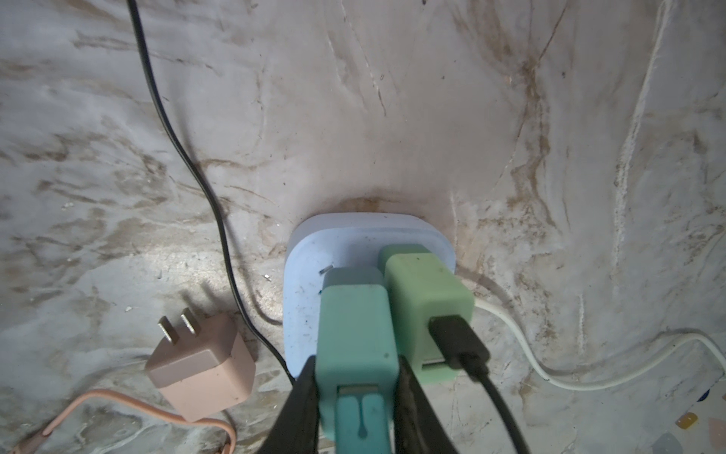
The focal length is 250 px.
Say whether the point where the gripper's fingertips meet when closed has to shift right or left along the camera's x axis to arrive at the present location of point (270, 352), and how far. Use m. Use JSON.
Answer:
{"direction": "left", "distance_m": 0.059}

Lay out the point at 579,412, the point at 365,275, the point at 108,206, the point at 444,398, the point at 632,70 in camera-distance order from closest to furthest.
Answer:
the point at 365,275, the point at 108,206, the point at 632,70, the point at 444,398, the point at 579,412

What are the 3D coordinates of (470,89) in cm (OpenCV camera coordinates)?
(6.5, -7.3, 14.6)

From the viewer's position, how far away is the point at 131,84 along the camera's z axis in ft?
0.380

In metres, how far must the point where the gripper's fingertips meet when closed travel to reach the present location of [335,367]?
0.023

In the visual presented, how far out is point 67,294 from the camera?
0.137 meters

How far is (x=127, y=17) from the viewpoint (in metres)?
0.109

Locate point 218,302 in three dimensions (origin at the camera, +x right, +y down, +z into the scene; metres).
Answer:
(-0.084, 0.043, 0.154)

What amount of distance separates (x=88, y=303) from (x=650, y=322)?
1.472 feet

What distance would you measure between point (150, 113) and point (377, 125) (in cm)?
11.2

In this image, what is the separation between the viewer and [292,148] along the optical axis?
0.137 metres

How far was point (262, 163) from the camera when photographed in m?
0.136

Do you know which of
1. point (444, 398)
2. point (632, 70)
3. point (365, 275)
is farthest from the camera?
point (444, 398)

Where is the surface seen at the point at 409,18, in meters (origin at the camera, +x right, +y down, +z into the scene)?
(0.027, -0.098, 0.130)

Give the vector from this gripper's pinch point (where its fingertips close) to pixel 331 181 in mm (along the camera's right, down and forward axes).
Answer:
(-16, -74, 51)

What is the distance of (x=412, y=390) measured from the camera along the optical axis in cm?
7.1

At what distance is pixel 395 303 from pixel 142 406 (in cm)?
16.4

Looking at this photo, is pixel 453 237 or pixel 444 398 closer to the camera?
pixel 453 237

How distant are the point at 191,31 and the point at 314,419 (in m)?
0.152

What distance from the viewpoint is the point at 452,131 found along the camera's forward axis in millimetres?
152

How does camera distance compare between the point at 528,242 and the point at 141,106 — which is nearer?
the point at 141,106

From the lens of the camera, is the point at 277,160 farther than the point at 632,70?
No

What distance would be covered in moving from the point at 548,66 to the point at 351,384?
0.628 ft

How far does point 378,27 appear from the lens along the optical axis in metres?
0.128

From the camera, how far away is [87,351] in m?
0.148

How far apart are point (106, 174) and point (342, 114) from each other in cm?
12.0

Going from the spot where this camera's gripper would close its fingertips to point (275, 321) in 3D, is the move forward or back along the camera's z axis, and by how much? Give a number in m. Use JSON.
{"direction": "forward", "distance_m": 0.070}
